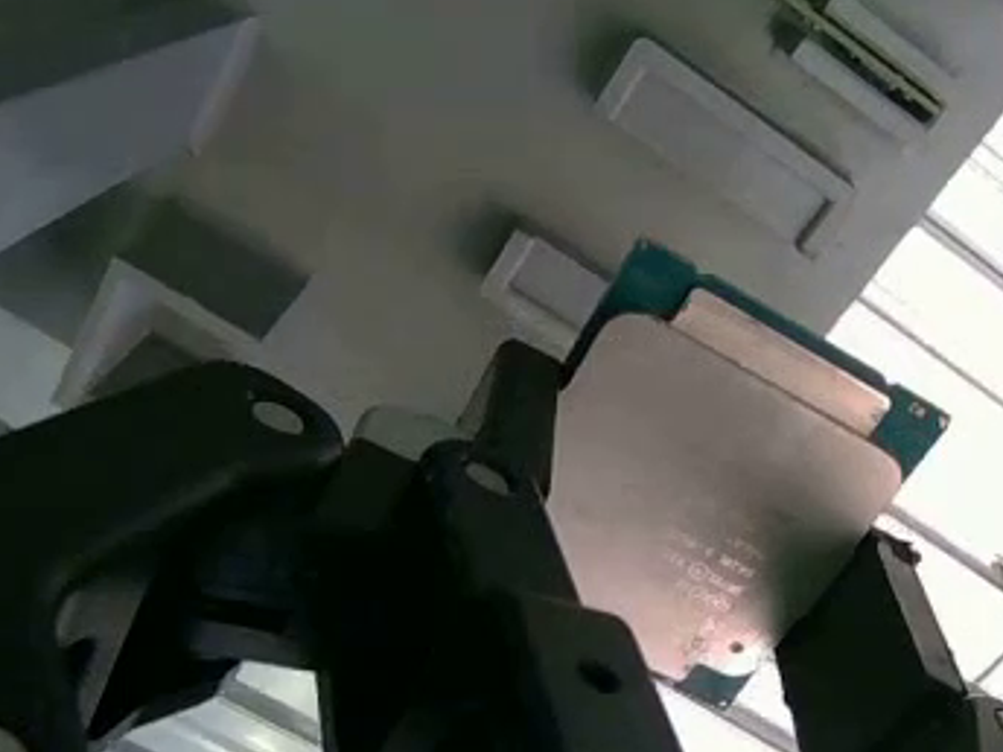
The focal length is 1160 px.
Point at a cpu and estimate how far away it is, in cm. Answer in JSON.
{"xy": [724, 482], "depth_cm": 14.1}
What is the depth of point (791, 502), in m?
0.142
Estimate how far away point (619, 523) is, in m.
0.143
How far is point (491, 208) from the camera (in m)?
0.260
